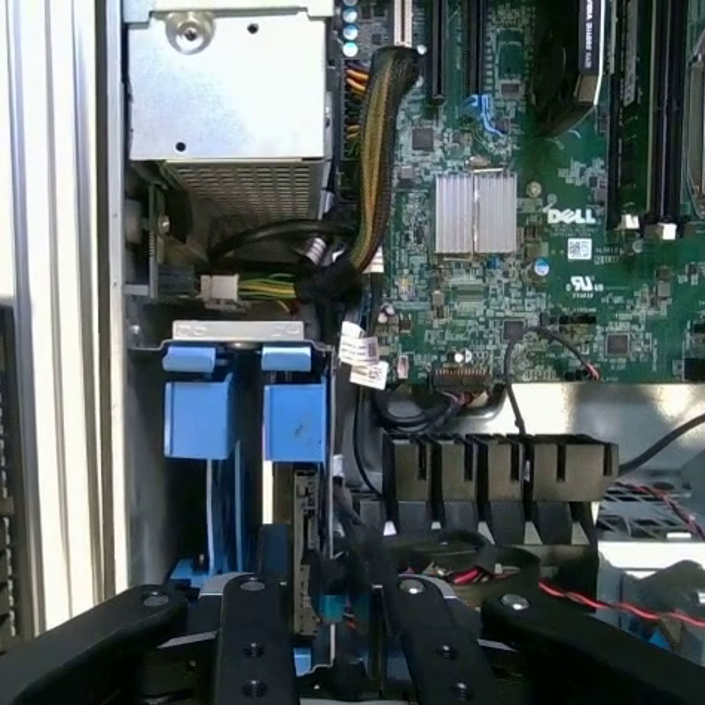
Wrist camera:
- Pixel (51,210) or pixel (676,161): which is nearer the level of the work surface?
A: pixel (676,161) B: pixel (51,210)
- B
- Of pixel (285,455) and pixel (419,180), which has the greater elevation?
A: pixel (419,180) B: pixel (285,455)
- B
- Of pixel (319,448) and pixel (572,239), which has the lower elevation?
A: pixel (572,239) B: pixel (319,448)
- A
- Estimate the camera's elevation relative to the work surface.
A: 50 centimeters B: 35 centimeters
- B
